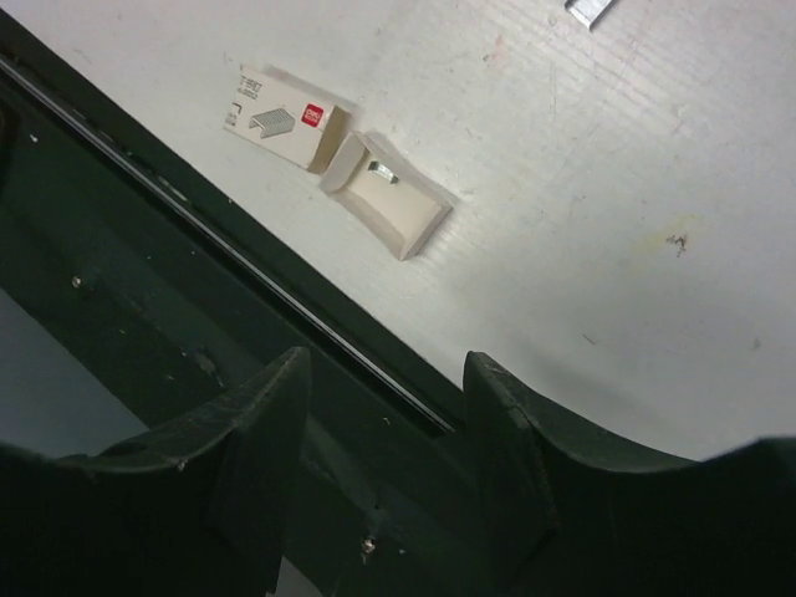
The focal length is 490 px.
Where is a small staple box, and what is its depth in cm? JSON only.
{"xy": [285, 120], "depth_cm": 21.4}
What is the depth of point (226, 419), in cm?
8.7
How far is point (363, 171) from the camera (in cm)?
22.2
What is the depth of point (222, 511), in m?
0.072
